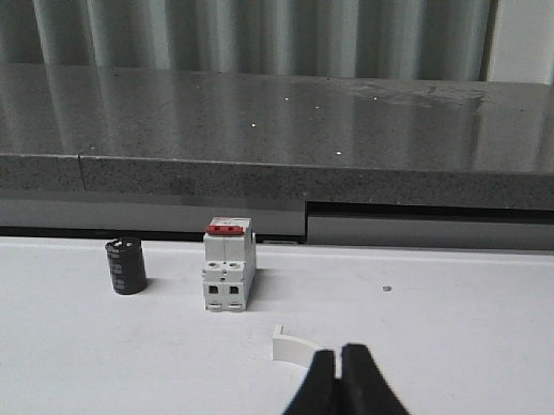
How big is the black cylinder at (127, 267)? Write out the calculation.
Actual span ≈ 5.2 cm
Edges: (121, 237), (132, 293)
Span in the image = √((132 - 121)² + (293 - 237)²) = 57 px
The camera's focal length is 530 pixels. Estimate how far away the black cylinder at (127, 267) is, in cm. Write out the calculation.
Distance = focal length · actual span / span in the image = 530 · 5.2 / 57 = 48.4 cm
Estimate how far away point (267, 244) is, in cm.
59.1
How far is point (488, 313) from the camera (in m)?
0.480
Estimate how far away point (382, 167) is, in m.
0.542
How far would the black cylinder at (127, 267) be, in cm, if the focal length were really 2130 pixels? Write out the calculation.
Distance = focal length · actual span / span in the image = 2130 · 5.2 / 57 = 194.3 cm
